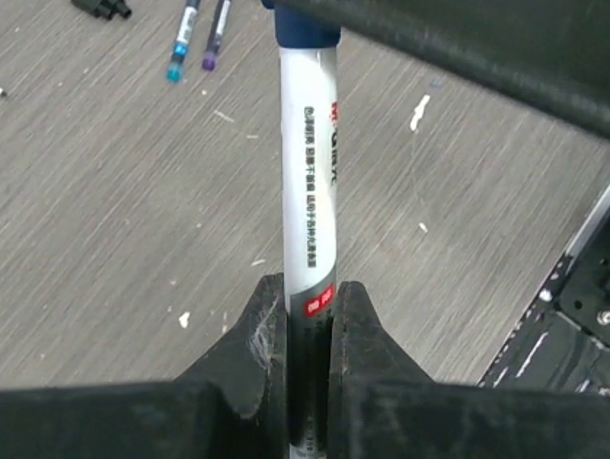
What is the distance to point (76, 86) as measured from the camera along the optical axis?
16.91 inches

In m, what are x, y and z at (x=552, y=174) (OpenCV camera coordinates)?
(0.193, -0.043, 0.440)

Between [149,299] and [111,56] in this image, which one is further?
[111,56]

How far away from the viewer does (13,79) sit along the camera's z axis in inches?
16.83

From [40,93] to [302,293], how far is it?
39.0 centimetres

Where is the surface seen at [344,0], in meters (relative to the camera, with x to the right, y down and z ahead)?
(0.006, -0.033, 0.081)

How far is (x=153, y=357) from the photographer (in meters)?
0.39

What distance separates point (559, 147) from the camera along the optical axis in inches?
17.50

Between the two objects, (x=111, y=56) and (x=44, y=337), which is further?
(x=111, y=56)

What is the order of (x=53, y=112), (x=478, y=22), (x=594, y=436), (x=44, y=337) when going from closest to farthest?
(x=594, y=436) < (x=478, y=22) < (x=44, y=337) < (x=53, y=112)

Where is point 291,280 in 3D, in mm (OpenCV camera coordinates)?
(-2, 10, 111)

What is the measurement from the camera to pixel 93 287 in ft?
1.31

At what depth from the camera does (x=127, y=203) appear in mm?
413

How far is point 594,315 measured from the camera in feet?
1.34

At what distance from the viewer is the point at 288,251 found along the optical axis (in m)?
0.11

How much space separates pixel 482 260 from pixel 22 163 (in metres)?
0.34

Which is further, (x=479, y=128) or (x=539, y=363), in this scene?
(x=479, y=128)

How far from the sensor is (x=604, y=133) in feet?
0.24

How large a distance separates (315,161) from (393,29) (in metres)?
0.03

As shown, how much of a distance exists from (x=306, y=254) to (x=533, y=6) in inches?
2.21

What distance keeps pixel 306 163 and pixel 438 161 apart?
352mm

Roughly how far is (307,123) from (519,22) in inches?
1.47

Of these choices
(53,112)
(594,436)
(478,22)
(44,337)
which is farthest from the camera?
(53,112)
